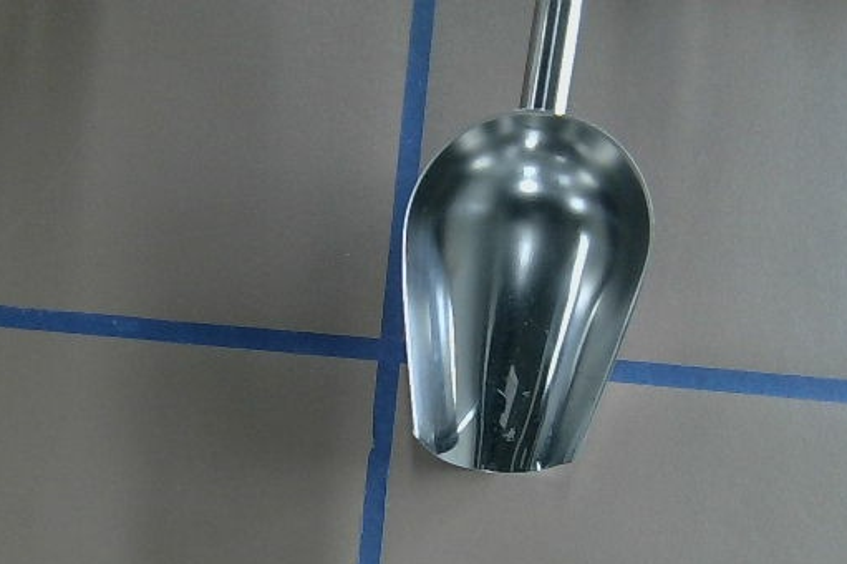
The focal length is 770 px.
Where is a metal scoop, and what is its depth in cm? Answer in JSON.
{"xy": [526, 297], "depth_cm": 31.2}
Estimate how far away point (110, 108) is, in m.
0.35
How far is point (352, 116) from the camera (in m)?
0.35
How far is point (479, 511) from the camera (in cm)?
34.3
